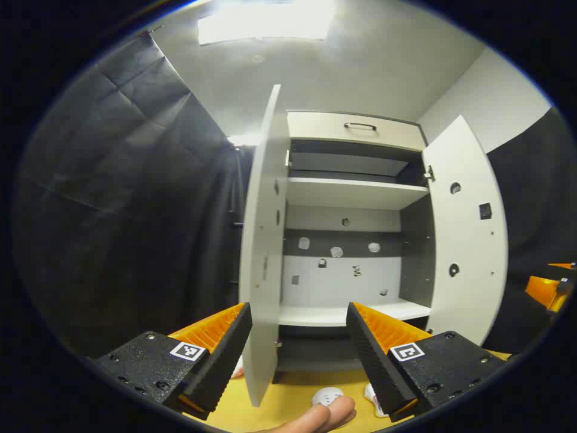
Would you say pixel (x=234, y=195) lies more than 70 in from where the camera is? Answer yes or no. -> No.
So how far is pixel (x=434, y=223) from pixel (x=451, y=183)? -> Somewhere around 6.5 in.
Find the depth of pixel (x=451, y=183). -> 15.4 in, roughly.
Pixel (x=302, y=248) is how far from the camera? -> Approximately 28.3 in.
